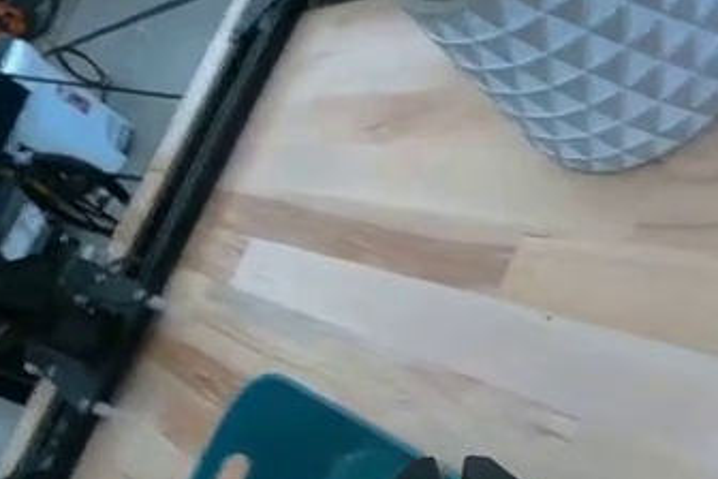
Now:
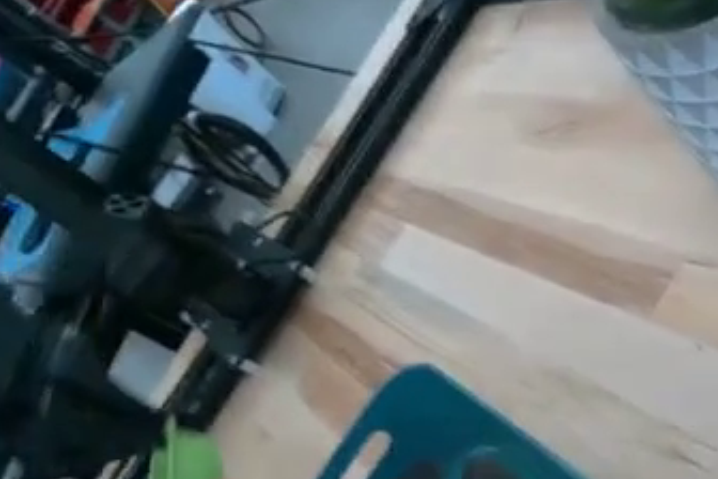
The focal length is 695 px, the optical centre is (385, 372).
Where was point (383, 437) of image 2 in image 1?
[241, 459]
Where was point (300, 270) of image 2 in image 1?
[147, 300]
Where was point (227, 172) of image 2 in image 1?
[78, 216]
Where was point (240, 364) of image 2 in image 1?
[92, 408]
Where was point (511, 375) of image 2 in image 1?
[371, 376]
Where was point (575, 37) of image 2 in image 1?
[395, 33]
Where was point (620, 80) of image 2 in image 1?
[440, 67]
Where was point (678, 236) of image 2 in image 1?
[514, 212]
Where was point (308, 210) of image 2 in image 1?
[150, 237]
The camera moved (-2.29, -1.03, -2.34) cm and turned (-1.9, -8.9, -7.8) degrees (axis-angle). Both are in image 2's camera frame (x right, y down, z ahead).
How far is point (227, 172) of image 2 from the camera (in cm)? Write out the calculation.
In image 1: (78, 216)
Lens distortion: small
With the camera's turn undone = (78, 216) rotated by (1.9, 8.9, 7.8) degrees = (221, 169)
Parallax in x = 221 - 227 = -6 px, too small to triangulate
Depth by eye ≈ 158.9 cm
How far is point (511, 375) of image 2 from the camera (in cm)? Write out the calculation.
In image 1: (371, 376)
Lens distortion: small
With the camera's turn undone = (371, 376) rotated by (1.9, 8.9, 7.8) degrees = (480, 358)
Parallax in x = 480 - 511 = -31 px
Pixels from centre = 480 - 385 = 95 px
Depth = (focal length × move right - pixels from centre × move ahead) / parallax = (695 × (-2.29) - 95 × (-2.34)) / (-31) = (-1591.55 - (-222.3)) / (-31) = -1369.25 / (-31) = 44.2 cm
